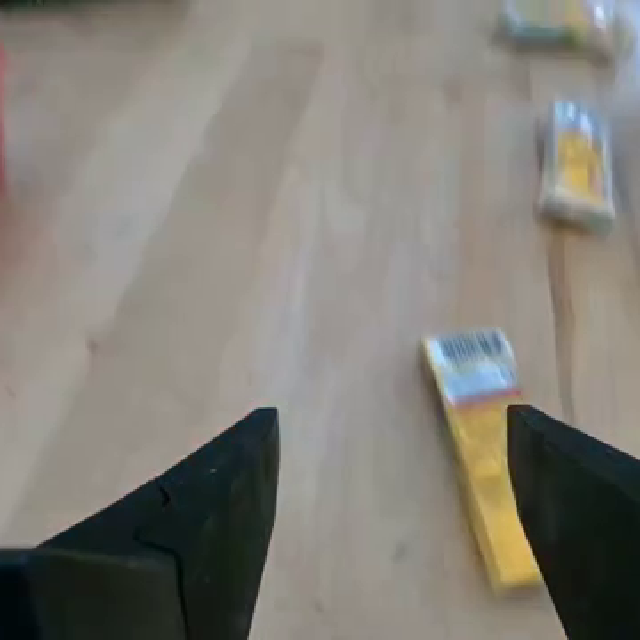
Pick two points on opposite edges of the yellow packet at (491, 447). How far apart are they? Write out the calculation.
Actual size ≈ 9.3 cm
Opposite edges: (463, 333), (525, 583)
Size in pixels = sqrt((525 - 463)^2 + (583 - 333)^2) = 258 px
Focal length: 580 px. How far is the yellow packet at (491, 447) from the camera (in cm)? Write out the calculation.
Distance = focal length * actual size / size in pixels = 580 * 9.3 / 258 = 20.9 cm
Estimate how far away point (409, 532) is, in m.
0.206
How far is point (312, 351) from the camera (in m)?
0.239
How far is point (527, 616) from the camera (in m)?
0.196
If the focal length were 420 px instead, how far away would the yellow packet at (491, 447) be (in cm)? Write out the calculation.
Distance = focal length * actual size / size in pixels = 420 * 9.3 / 258 = 15.1 cm
